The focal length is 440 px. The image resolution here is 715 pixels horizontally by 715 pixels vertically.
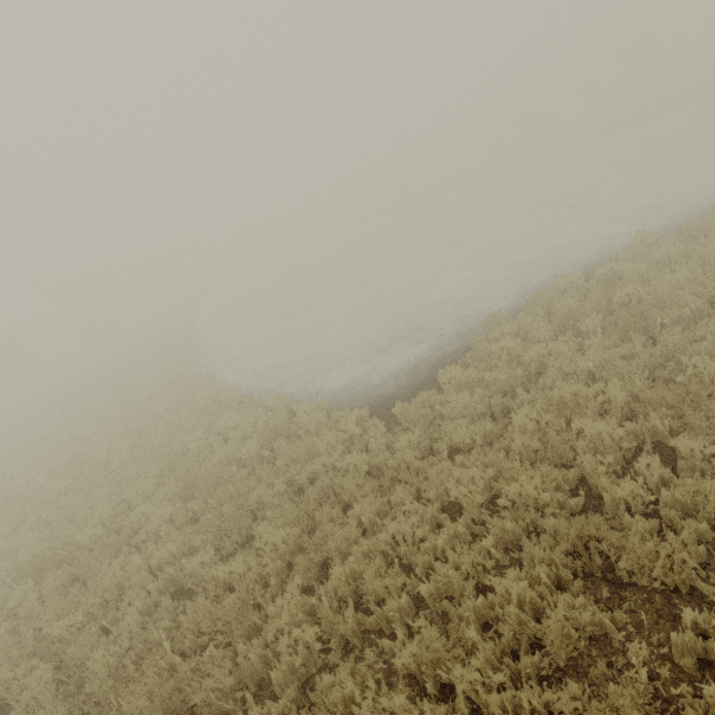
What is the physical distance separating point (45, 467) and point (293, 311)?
14573 mm

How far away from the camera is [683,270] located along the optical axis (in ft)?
32.2

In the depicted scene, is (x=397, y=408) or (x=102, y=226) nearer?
(x=397, y=408)

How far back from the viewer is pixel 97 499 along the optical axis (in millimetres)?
11079

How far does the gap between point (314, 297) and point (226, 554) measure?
68.5ft

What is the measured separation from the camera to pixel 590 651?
439 centimetres

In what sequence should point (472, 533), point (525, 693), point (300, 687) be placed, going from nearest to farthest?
point (525, 693) < point (300, 687) < point (472, 533)

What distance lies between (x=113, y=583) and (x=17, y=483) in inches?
355

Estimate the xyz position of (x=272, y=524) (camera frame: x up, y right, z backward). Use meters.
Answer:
(-2.52, -1.31, -6.86)

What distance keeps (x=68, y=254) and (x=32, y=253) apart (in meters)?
3.94

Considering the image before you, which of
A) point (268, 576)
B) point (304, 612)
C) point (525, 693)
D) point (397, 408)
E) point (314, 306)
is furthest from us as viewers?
point (314, 306)

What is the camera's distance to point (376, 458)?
311 inches

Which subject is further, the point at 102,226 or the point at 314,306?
the point at 102,226

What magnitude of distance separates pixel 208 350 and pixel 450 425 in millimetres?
18626

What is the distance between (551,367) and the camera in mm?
8419

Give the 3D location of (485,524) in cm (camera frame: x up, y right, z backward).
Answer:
(-221, 169, -616)

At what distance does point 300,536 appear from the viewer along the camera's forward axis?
7.13 meters

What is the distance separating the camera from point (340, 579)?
5.91 metres

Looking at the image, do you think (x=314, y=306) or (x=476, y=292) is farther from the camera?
(x=314, y=306)
